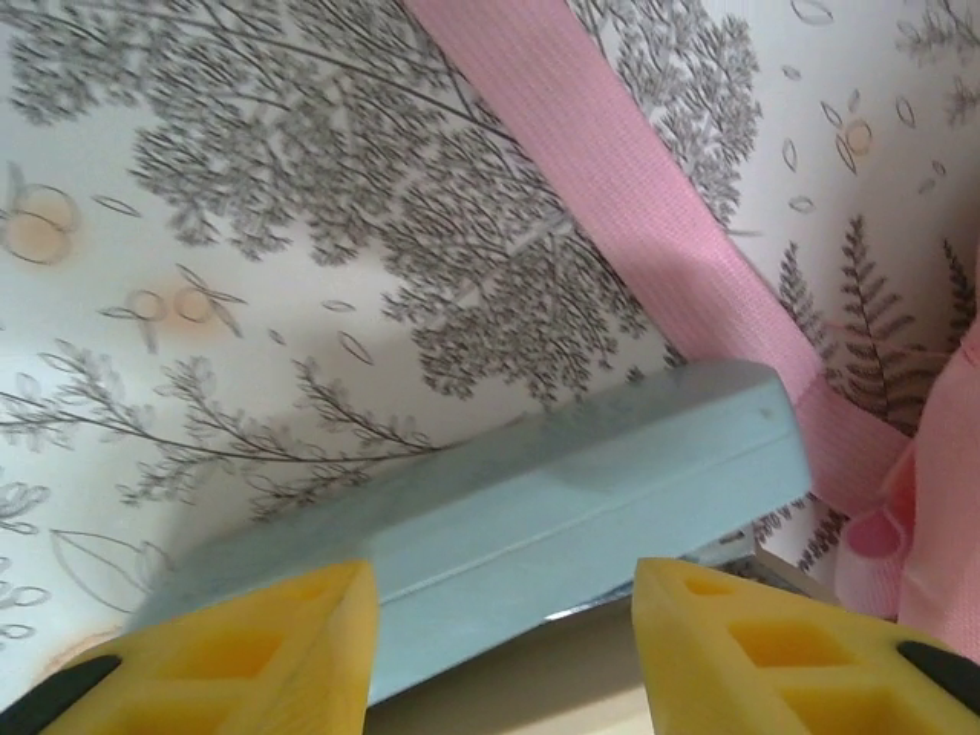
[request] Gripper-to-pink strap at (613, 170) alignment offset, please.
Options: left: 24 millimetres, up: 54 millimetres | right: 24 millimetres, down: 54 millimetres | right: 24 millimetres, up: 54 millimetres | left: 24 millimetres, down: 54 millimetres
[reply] right: 24 millimetres, up: 54 millimetres
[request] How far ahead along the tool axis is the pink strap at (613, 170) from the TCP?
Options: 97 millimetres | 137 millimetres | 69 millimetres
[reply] 69 millimetres
